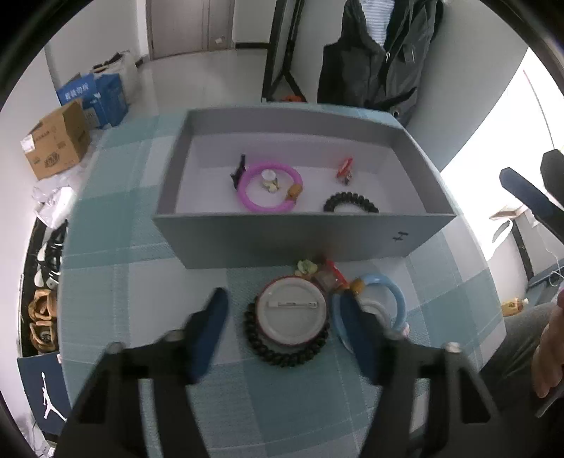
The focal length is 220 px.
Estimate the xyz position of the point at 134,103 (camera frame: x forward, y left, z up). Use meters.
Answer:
(0.888, 0.904, 0.835)

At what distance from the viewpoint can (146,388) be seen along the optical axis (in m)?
0.092

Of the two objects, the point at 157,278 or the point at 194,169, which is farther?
the point at 194,169

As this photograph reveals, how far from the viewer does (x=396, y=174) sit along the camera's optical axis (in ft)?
0.560

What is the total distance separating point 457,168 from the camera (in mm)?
305

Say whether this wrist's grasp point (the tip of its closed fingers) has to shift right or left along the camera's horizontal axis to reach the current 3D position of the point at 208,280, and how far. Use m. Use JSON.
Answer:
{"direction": "left", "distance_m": 0.048}

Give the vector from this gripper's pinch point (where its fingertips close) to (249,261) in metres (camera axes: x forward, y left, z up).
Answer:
(0.002, 0.021, 0.021)

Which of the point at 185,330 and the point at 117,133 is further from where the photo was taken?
the point at 117,133

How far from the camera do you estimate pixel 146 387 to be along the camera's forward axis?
0.303 ft

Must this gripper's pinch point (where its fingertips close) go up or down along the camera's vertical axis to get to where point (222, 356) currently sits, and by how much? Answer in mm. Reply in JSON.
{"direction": "down", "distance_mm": 35}

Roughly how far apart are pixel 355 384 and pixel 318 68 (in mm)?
1116

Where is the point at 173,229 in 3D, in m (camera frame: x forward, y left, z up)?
(0.090, 0.050, 0.005)

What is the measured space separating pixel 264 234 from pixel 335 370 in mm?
96

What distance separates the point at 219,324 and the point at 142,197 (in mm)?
130

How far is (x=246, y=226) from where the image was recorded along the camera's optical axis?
95 mm

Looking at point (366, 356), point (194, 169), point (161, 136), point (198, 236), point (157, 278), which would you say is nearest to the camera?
point (366, 356)

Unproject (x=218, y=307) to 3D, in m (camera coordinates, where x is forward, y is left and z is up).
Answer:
(0.095, 0.030, -0.032)

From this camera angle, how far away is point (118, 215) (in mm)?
141

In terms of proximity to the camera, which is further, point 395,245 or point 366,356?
point 395,245

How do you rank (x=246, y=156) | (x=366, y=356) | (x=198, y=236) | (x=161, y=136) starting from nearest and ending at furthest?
1. (x=366, y=356)
2. (x=198, y=236)
3. (x=246, y=156)
4. (x=161, y=136)

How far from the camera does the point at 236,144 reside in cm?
15.6

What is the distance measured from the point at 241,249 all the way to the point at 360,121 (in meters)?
0.136

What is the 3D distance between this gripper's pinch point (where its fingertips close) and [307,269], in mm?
24

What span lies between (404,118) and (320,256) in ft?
1.342

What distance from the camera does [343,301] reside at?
4.19 inches

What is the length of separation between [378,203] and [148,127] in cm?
26.6

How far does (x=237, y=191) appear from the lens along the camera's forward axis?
0.159 metres
